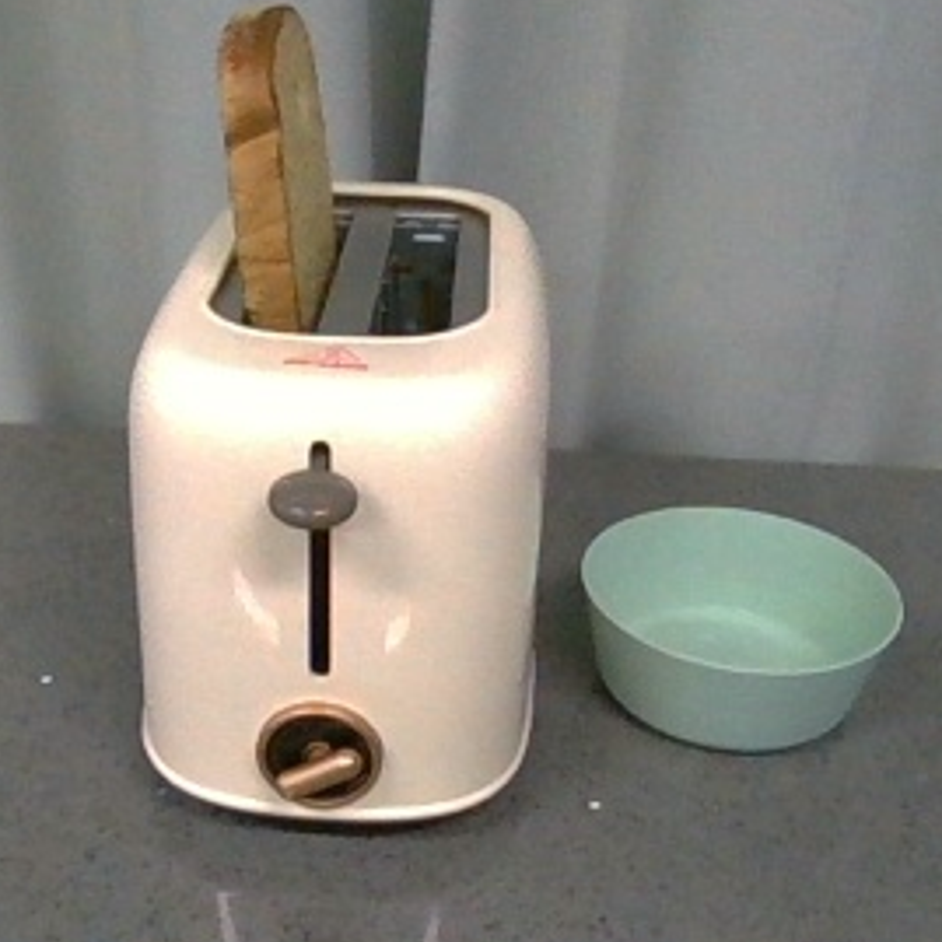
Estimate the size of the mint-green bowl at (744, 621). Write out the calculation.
True span ≈ 11.2 cm
Opposite edges: (593, 630), (898, 630)
Apparent span = 898 − 593 = 305 px
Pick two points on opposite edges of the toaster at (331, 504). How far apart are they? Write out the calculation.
True span ≈ 12.2 cm
Opposite edges: (134, 504), (541, 504)
Apparent span = 541 − 134 = 407 px
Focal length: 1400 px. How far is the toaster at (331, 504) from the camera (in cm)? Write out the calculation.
Depth = focal length × true span ÷ apparent span = 1400 × 12.2 ÷ 407 = 42.0 cm
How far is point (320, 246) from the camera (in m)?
0.48
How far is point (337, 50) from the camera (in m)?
0.62
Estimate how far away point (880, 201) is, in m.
0.66
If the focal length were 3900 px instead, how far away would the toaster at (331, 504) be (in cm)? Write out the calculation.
Depth = focal length × true span ÷ apparent span = 3900 × 12.2 ÷ 407 = 116.9 cm
